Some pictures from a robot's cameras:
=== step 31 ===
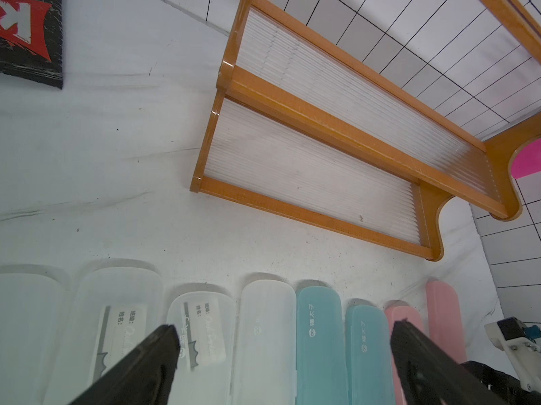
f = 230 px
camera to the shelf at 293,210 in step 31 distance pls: 349 millimeters or so.
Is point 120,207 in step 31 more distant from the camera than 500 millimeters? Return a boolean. False
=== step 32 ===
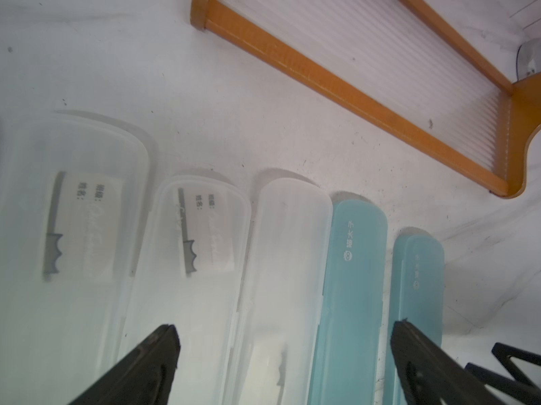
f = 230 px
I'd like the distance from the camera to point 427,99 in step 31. Point 427,99 in step 31 sits about 600 millimeters away.
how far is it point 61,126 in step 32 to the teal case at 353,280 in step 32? That's roughly 274 millimeters.
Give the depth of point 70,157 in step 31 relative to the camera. The depth is 268 millimeters.
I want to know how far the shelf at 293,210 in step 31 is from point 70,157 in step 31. roughly 285 millimeters
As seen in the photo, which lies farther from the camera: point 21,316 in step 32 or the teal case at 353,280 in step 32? The farther one is the teal case at 353,280 in step 32.
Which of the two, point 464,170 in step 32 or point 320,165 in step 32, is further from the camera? Point 464,170 in step 32.
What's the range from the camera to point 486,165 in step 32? 350 millimeters, roughly.
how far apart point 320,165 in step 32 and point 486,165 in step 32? Roughly 308 millimeters.
